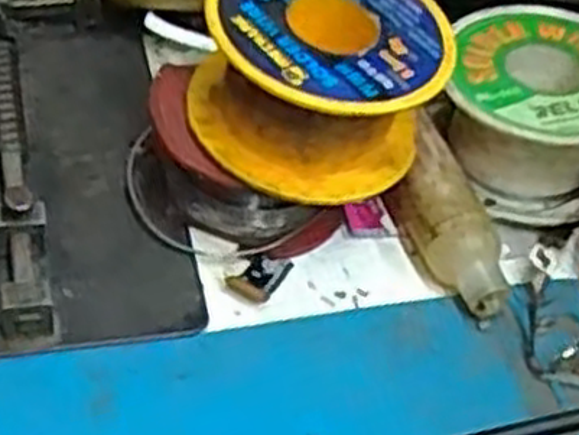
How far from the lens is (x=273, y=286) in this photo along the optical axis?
0.810 ft

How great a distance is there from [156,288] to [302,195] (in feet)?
0.130

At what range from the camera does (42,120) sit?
270mm

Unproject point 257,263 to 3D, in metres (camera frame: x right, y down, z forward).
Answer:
(-0.008, 0.011, 0.249)

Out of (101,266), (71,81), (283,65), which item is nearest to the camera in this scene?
(283,65)

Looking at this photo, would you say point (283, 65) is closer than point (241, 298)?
Yes

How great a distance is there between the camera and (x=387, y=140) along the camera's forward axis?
9.43 inches

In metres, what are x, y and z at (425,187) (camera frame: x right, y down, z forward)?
(0.032, -0.007, 0.250)

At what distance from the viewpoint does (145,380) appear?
22.4 centimetres

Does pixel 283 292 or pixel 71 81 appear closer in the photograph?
pixel 283 292

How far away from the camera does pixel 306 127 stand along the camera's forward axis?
0.228m

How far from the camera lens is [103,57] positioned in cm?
29.5

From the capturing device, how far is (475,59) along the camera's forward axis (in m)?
0.267

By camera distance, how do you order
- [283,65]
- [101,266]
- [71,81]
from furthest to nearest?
[71,81], [101,266], [283,65]

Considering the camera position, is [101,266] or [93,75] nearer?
[101,266]

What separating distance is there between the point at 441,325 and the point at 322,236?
3.7 cm

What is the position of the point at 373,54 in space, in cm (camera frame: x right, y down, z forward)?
(1.7, -3.4, 22.3)

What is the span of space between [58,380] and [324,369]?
0.190ft

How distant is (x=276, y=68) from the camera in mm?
215

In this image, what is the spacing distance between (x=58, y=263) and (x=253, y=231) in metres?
0.047

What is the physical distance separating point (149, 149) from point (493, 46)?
0.297 ft

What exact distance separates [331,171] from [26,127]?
8.5 cm

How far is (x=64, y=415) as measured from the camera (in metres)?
0.215
